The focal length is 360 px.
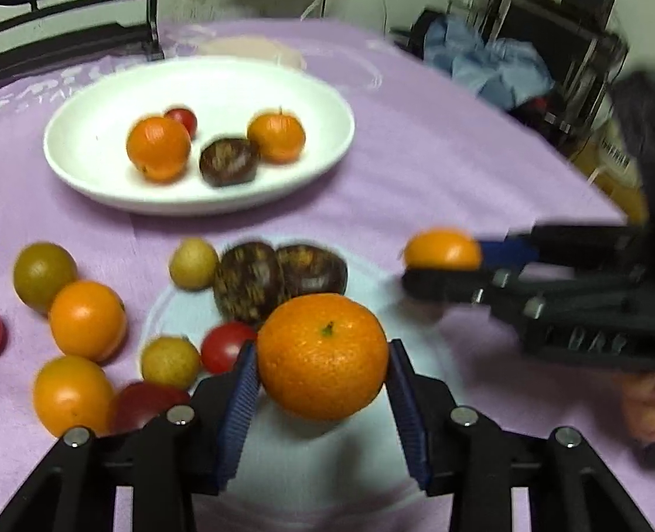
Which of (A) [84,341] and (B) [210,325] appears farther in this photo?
(B) [210,325]

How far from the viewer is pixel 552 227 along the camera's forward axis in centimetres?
17.1

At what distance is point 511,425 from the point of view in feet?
0.52

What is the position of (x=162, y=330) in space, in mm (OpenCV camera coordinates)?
(-81, 32, 162)

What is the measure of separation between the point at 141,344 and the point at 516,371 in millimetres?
204

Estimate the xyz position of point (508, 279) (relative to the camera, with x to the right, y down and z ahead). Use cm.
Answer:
(7.0, 0.6, 12.7)

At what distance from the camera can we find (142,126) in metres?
0.19

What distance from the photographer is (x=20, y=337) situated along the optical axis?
134 millimetres

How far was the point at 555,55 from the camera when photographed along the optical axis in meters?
1.02

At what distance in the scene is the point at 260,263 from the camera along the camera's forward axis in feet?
0.52

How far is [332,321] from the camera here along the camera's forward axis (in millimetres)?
107

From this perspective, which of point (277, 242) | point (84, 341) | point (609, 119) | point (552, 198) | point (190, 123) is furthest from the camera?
point (609, 119)

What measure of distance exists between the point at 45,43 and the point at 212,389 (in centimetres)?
51.5

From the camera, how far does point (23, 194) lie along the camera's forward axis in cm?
19.4

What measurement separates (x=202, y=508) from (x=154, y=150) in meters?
0.20

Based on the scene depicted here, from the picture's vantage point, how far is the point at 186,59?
31.7 cm

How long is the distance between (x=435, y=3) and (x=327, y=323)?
63.97 inches

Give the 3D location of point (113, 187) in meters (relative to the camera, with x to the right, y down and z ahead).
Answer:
(-0.145, -0.052, 0.209)

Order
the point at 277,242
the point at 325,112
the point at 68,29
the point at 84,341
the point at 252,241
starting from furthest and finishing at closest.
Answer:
the point at 68,29 > the point at 325,112 > the point at 277,242 > the point at 252,241 > the point at 84,341

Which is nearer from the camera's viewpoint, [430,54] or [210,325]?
[210,325]

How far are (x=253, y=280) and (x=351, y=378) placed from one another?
0.07 meters

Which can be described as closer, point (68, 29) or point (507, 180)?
point (507, 180)

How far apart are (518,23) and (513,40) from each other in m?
0.15
